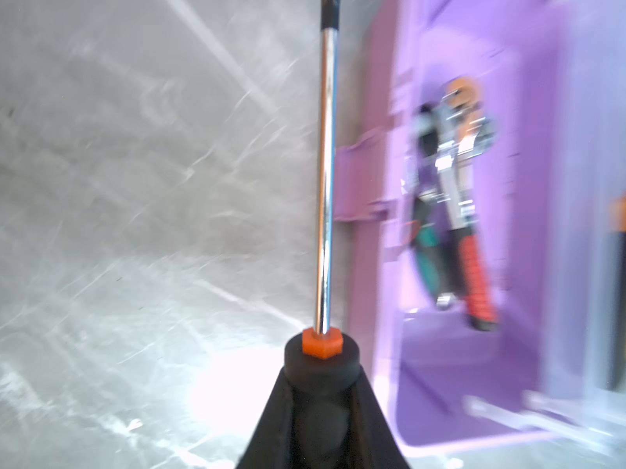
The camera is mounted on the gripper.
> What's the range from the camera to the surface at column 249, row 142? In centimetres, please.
18.0
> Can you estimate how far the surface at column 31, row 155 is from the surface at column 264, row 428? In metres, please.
0.195
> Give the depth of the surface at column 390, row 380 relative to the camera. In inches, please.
5.0
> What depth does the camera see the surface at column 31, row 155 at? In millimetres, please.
156
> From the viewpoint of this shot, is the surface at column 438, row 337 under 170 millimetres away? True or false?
false
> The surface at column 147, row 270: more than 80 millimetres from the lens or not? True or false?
true
